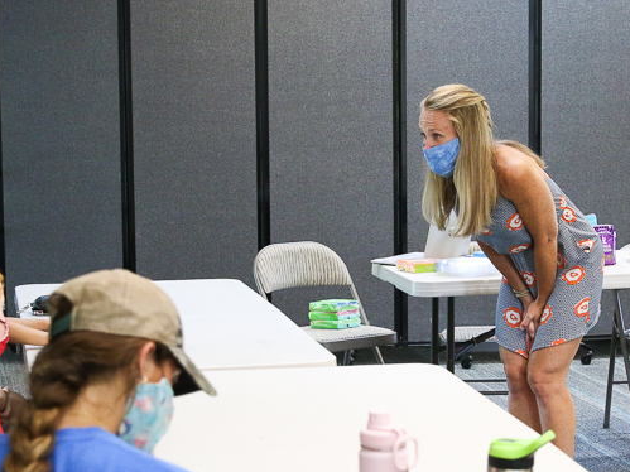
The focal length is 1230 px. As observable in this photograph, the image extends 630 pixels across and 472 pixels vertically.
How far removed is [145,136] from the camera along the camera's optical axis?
6355mm

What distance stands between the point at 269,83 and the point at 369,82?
51 cm

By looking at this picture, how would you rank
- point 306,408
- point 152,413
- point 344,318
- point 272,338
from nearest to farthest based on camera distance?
point 152,413 < point 306,408 < point 272,338 < point 344,318

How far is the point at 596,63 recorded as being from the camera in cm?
640

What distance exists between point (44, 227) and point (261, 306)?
112 inches

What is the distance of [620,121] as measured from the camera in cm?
644

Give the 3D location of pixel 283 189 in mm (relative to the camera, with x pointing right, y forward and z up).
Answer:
(-159, 6387, 235)

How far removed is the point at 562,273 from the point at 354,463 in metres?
1.82

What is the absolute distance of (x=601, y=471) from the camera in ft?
13.9

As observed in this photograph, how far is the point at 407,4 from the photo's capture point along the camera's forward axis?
6.32 metres

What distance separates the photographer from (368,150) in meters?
6.39

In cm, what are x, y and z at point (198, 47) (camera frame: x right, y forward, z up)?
(-58, 634, 95)

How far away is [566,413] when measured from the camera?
3.66 metres

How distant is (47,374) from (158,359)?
0.12 m

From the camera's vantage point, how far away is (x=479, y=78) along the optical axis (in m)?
6.38

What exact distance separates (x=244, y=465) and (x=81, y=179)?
14.8 feet

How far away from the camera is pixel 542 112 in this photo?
252 inches

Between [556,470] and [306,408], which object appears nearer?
[556,470]

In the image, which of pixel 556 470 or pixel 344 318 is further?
pixel 344 318

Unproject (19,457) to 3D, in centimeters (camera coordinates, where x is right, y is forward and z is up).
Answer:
(-30, 126, -22)

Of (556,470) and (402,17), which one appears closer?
(556,470)

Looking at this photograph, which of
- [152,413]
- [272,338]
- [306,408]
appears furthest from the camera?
[272,338]

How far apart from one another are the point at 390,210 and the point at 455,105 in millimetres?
2931
